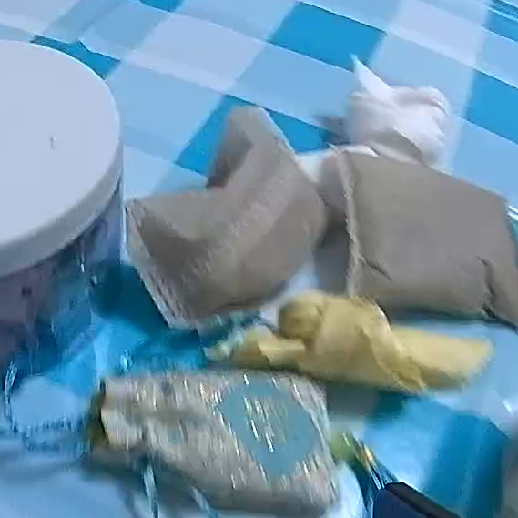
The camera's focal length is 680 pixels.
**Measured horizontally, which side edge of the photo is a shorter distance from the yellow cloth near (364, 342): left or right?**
Right.

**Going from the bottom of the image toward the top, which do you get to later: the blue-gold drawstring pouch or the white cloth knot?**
The white cloth knot.

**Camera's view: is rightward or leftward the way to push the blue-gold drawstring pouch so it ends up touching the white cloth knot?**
Rightward.

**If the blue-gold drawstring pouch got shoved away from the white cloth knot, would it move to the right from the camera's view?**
No.

